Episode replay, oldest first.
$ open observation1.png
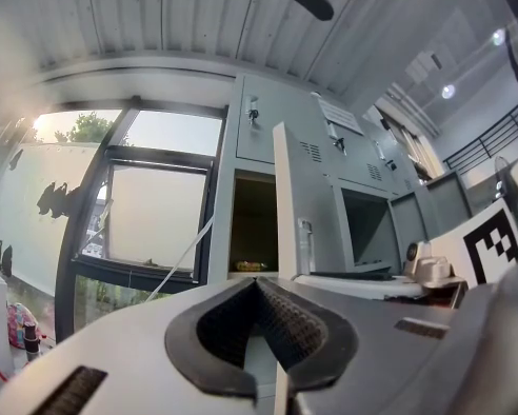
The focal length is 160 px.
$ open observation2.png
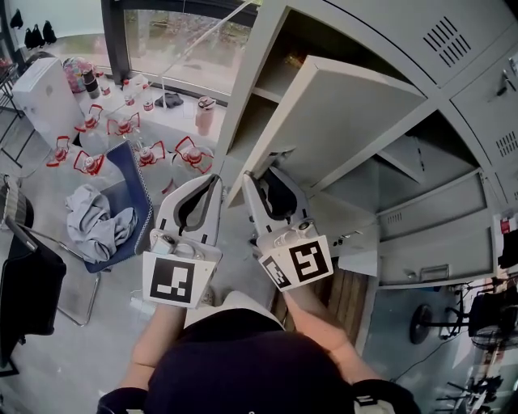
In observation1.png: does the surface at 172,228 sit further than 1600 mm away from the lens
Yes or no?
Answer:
no
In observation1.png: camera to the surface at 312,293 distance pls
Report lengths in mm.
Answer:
Roughly 85 mm from the viewpoint.
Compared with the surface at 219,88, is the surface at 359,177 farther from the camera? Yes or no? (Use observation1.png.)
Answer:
no
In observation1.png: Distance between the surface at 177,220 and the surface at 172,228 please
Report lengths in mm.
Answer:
Around 73 mm.
